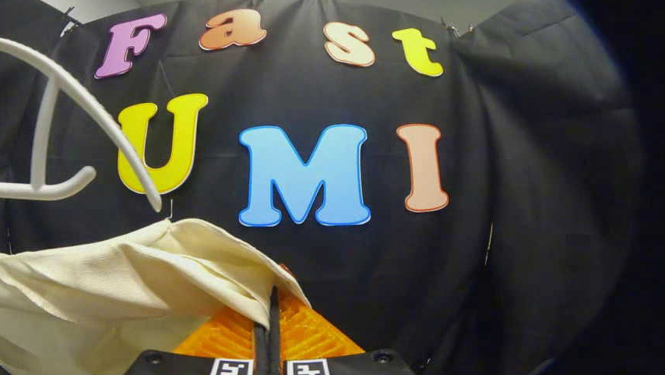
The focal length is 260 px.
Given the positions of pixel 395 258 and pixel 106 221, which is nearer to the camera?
pixel 106 221

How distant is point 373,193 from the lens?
0.67 meters

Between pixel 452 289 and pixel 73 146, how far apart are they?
1344mm

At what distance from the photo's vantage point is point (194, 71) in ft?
1.79

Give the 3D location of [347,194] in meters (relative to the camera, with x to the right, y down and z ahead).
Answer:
(0.041, 0.021, 0.649)

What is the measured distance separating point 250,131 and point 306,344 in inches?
23.16

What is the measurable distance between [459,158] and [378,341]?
0.73 metres

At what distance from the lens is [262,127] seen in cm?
59.3

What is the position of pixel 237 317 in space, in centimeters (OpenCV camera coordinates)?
(-4.0, 6.9, 9.4)

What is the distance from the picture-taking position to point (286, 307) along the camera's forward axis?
10.8 centimetres

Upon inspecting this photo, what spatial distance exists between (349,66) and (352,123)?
0.722 ft

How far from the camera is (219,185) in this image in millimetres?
551

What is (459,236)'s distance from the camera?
0.75 meters

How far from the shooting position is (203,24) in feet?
1.84

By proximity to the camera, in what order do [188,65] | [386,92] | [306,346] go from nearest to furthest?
1. [306,346]
2. [188,65]
3. [386,92]

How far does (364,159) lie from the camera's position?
67.1 centimetres

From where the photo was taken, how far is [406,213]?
0.70 meters

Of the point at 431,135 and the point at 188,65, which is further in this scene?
the point at 431,135

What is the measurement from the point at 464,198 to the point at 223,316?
0.84 meters

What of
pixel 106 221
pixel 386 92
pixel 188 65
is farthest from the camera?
pixel 386 92

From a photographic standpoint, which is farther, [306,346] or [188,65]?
[188,65]

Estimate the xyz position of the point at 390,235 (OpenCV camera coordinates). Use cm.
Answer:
(17.0, 15.0, 68.3)

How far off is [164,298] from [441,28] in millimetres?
1328
